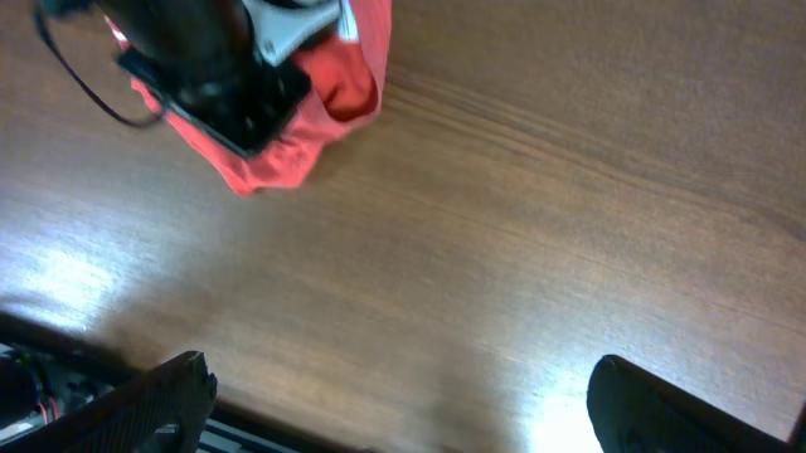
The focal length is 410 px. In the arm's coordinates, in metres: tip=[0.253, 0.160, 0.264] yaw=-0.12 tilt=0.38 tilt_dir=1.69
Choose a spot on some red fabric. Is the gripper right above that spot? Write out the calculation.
Red fabric: at (343, 64)
Going straight down, the gripper lands at: (431, 247)
Offset right in the image ≈ -0.065 m
Offset up in the image ≈ 0.143 m
Image right, in the arm's axes = (cos(yaw), sin(yaw)) = (cos(-0.12), sin(-0.12)) = (0.993, -0.120)
Image up, in the arm's axes = (-sin(yaw), cos(yaw)) = (0.120, 0.993)
Move = offset right × image right + offset up × image up = -0.065 × (0.993, -0.120) + 0.143 × (0.120, 0.993) = (-0.047, 0.150) m
Target = tip + move = (0.253, 0.160) + (-0.047, 0.150) = (0.206, 0.310) m
Length of the move = √((-0.047)² + 0.150²) = 0.157 m
Lined up (within 0.02 m)? 0.157 ≥ 0.02, so no
